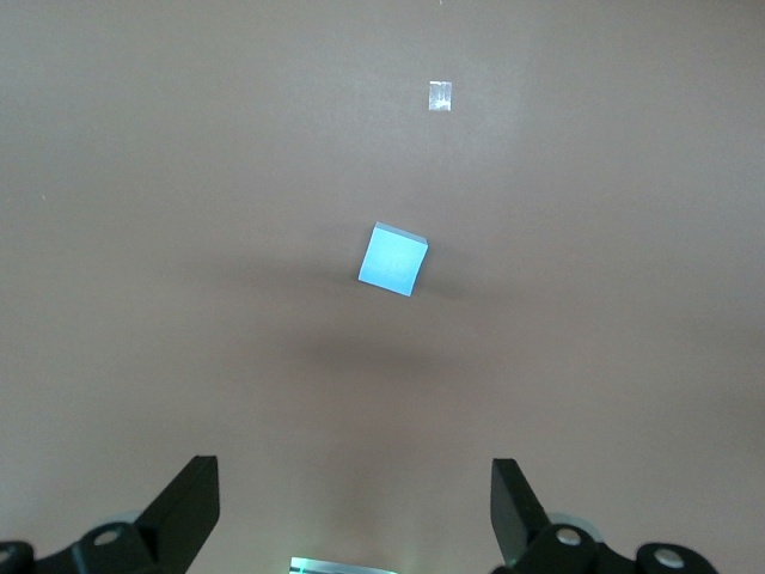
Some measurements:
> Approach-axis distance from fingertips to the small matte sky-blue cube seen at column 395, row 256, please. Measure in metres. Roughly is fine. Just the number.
0.35
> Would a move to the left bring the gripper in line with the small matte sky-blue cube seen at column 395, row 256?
No
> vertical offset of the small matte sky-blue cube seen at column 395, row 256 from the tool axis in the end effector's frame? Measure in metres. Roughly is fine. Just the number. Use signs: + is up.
0.07
